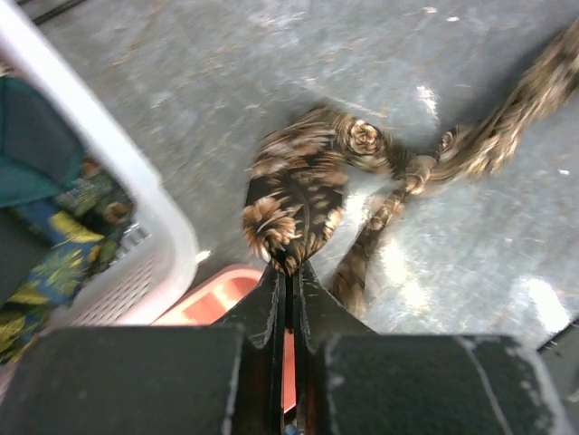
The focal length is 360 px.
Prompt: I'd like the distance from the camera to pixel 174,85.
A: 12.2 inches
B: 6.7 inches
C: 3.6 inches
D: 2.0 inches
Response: A

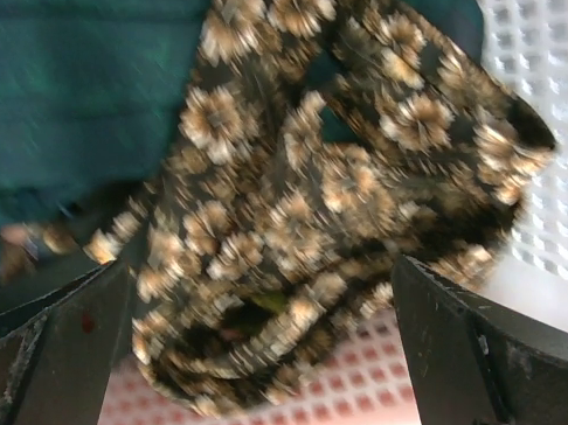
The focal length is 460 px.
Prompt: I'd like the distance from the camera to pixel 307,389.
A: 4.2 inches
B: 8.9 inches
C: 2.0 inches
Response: B

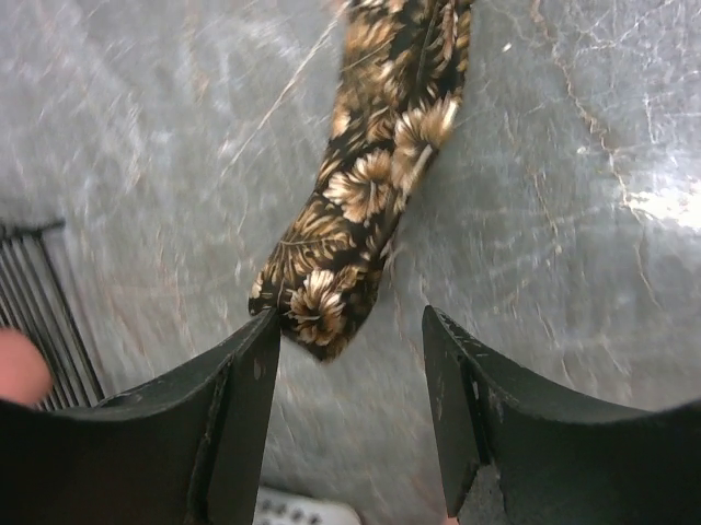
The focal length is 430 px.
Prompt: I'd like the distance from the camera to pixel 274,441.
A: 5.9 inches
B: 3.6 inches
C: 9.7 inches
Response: C

